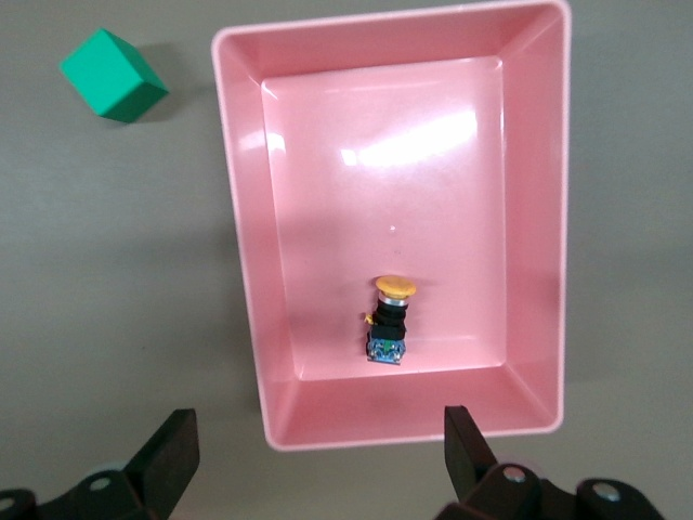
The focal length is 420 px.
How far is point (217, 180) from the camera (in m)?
0.399
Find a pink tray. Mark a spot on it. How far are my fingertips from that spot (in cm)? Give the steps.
Where the fingertips would meet: at (321, 414), depth: about 16.4 cm
Pink tray: at (395, 140), depth: about 38.7 cm
Forward = object depth - fingertip depth = 38.7 - 16.4 = 22.3 cm
Right of the fingertips: about 5.4 cm
Down from the fingertips: about -17.2 cm
Straight-line distance = sqrt(forward^2 + right^2 + down^2) = sqrt(22.3^2 + 5.4^2 + (-17.2)^2) = 28.7 cm
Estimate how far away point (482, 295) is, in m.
0.418
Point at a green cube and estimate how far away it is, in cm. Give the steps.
Location: (106, 69)
Edges: (86, 101), (140, 55)
Size in the image = sqrt((140 - 86)^2 + (101 - 55)^2) = 71 px
Physical size: about 6.1 cm
Distance = focal length * physical size / size in the image = 420 * 6.1 / 71 = 36.1 cm
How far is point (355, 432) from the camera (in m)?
0.359
